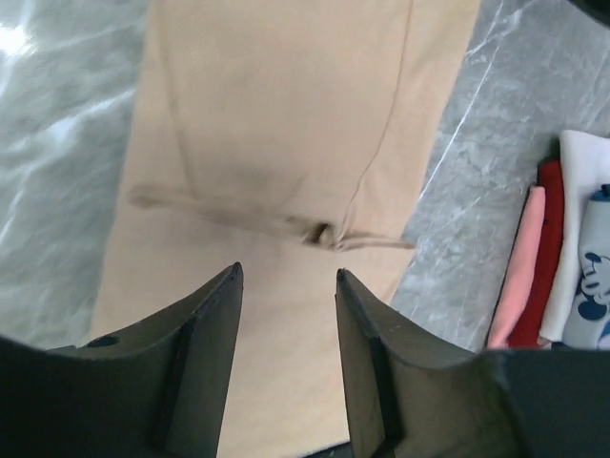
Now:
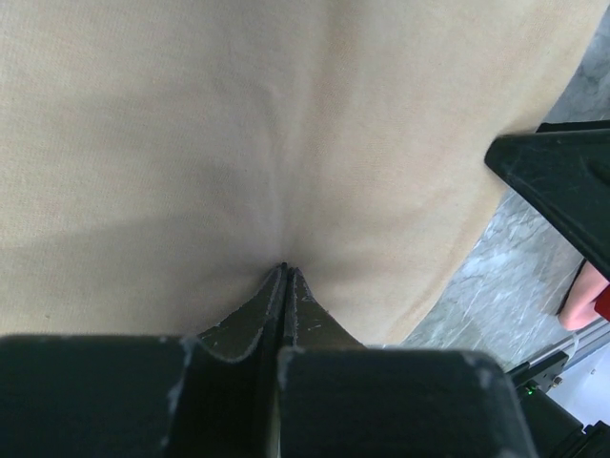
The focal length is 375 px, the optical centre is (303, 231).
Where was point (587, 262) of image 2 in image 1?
[498, 307]
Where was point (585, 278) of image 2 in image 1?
[498, 318]
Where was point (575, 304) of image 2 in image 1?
[493, 341]
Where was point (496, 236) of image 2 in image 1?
[425, 262]
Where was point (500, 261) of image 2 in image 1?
[430, 285]
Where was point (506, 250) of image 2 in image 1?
[434, 276]
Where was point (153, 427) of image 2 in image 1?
on the gripper
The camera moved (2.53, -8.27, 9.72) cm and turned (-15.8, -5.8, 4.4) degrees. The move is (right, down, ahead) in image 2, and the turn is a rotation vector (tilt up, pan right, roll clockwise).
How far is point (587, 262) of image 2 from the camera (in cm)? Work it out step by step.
In image 1: (498, 307)
Lens distortion: small
Corrected for the turn = (498, 307) rotated by (15.8, 5.8, -4.4) degrees = (548, 187)
Shift in y = 187 − 262 = -75 px
Pixels from centre = 187 − 231 = -44 px
Depth = (focal length × move down − pixels from centre × move ahead) ÷ shift = (375 × (-8.27) − (-44) × 9.72) ÷ (-75) = (-3101.25 − (-427.68)) ÷ (-75) = -2673.57 ÷ (-75) = 35.6 cm
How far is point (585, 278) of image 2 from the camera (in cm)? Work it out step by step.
In image 1: (498, 318)
Lens distortion: small
Corrected for the turn = (498, 318) rotated by (15.8, 5.8, -4.4) degrees = (547, 198)
Shift in y = 198 − 278 = -80 px
Pixels from centre = 198 − 231 = -33 px
Depth = (focal length × move down − pixels from centre × move ahead) ÷ shift = (375 × (-8.27) − (-33) × 9.72) ÷ (-80) = (-3101.25 − (-320.76)) ÷ (-80) = -2780.49 ÷ (-80) = 34.8 cm
